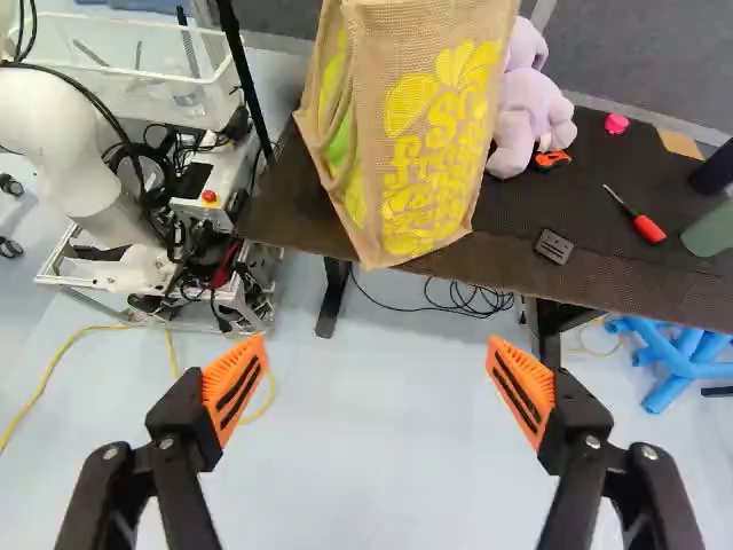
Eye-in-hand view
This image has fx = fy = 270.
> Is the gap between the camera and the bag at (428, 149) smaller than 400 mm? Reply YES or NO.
YES
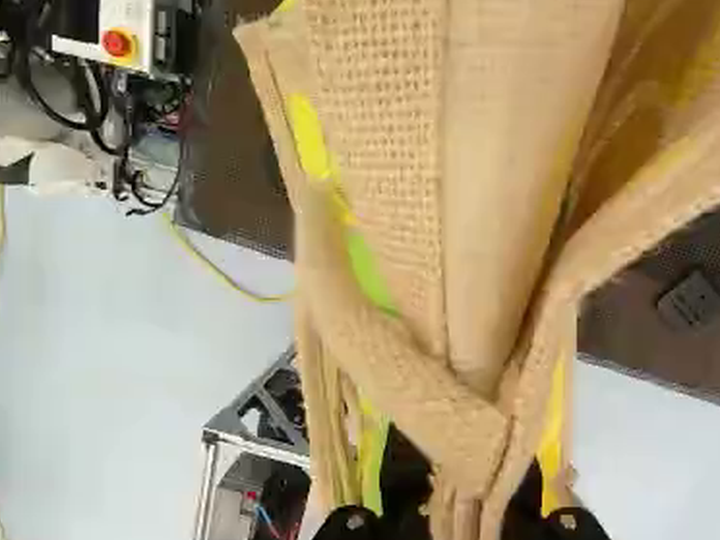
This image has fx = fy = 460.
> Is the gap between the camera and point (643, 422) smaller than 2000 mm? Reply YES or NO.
YES
